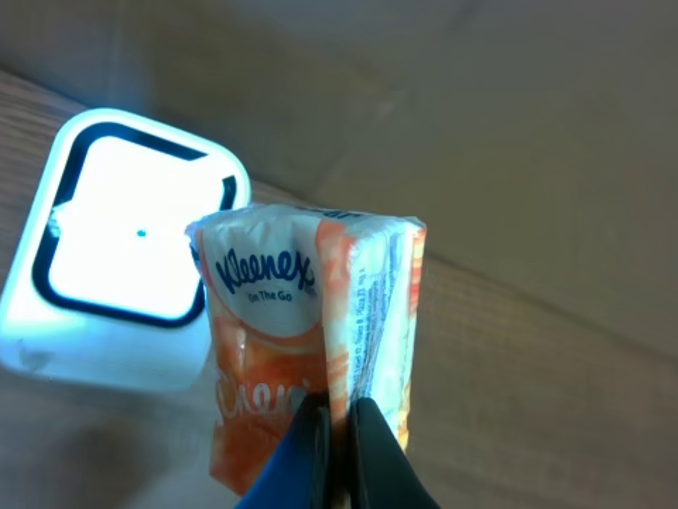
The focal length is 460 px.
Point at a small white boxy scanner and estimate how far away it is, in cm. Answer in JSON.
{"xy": [99, 317], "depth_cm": 19.8}
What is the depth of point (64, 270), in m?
0.193
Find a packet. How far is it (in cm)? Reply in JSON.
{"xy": [310, 269], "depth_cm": 8.5}
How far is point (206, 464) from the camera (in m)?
0.254
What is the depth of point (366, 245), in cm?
8.4
